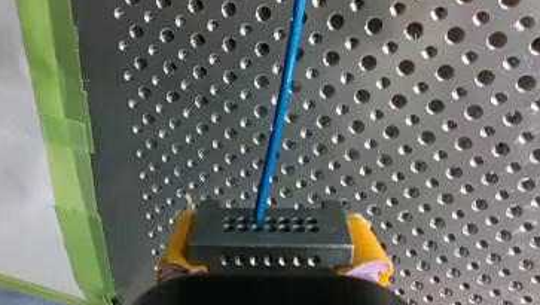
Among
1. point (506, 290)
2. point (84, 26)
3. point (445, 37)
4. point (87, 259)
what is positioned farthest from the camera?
point (87, 259)

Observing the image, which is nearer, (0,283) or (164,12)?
(164,12)

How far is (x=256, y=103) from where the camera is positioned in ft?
0.92

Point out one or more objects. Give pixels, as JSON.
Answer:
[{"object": "connector", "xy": [271, 232]}, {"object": "blue cable", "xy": [280, 106]}]

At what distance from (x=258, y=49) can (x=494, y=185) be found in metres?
0.16

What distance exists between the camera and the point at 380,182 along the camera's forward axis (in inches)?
11.40

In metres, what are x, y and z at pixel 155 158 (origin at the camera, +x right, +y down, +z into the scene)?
(-0.084, 0.004, 0.326)

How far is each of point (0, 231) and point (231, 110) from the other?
29.5cm

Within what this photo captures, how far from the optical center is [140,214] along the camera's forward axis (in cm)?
36.2

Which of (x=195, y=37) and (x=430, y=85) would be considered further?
(x=195, y=37)

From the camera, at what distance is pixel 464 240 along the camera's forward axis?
293mm

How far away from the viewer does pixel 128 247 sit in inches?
15.29

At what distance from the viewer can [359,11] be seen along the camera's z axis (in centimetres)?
23.6

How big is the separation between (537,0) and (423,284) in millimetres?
200

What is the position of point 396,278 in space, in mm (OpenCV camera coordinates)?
(92, 92, 326)

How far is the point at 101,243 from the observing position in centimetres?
39.5

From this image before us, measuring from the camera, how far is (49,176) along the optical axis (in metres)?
0.37

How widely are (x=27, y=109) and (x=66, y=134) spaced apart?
0.03 m
